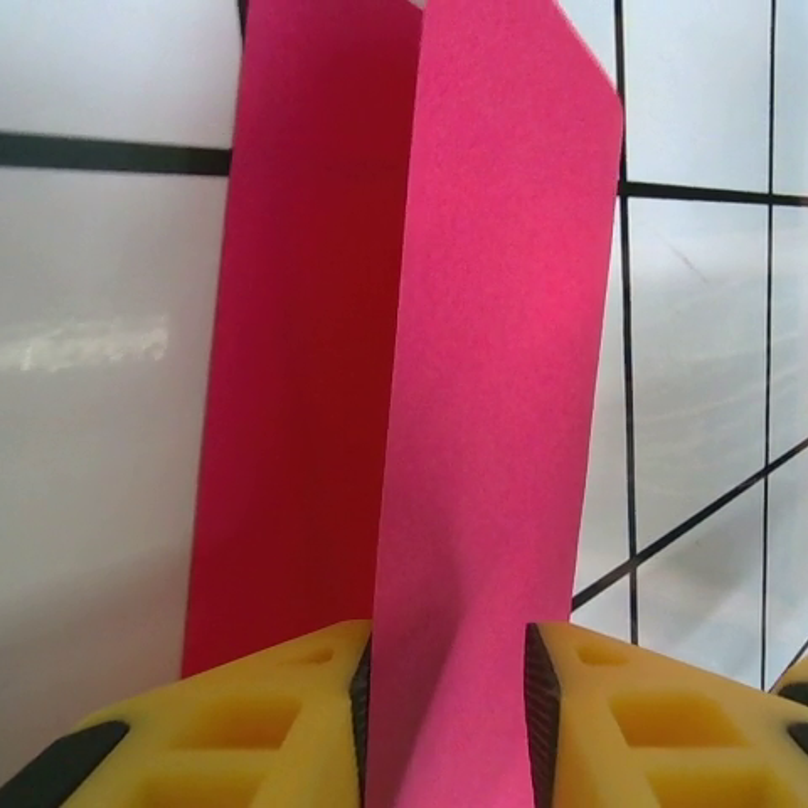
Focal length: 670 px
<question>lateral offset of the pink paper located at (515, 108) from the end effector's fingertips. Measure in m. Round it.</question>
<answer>right 0.01</answer>
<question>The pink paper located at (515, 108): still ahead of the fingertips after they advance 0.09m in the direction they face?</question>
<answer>no</answer>
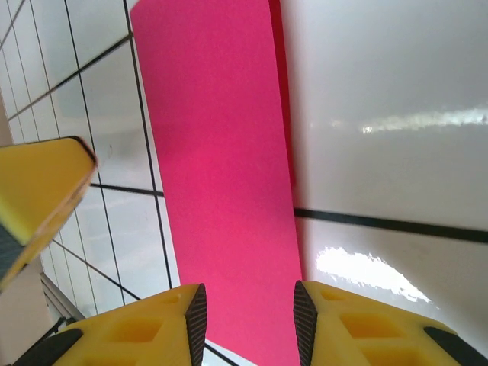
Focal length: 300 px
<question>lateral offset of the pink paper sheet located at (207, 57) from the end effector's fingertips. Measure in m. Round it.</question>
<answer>left 0.02</answer>
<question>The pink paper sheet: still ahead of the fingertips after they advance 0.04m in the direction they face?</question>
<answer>yes</answer>
